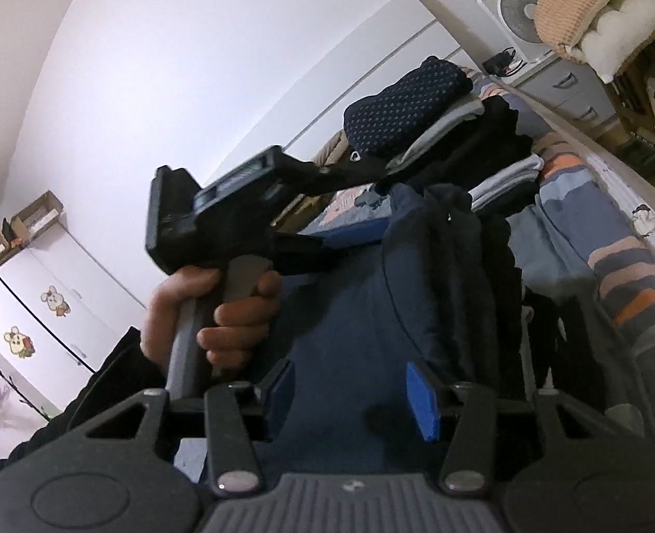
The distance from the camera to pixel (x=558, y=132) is 0.65 meters.
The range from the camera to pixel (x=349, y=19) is 1.49 meters.
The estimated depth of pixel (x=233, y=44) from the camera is 1.65 meters.
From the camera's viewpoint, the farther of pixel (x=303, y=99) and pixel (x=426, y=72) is pixel (x=303, y=99).
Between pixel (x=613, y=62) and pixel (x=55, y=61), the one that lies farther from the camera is pixel (x=55, y=61).
